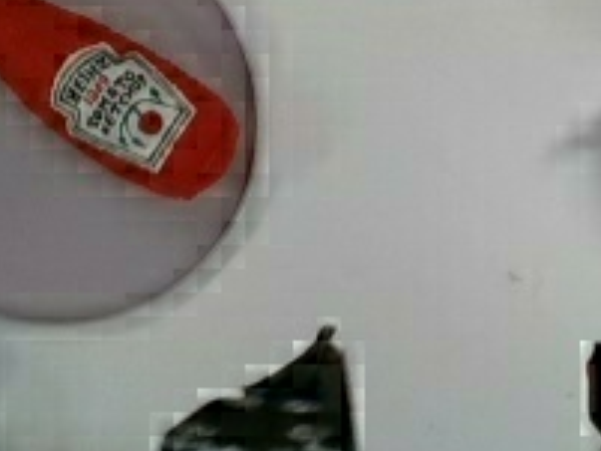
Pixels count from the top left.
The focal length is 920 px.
Query: So how far away from us is the red ketchup bottle at (82, 94) in this picture? Roughly is fine. Don't use digits.
Result: fifty-one centimetres
Query: what depth is the spot at (237, 341) at
Roughly is fine. Don't use digits.
Result: fifty-eight centimetres
Query: Report the depth value at the spot at (67, 270). Roughly is fine. Don't use digits.
Result: fifty-seven centimetres
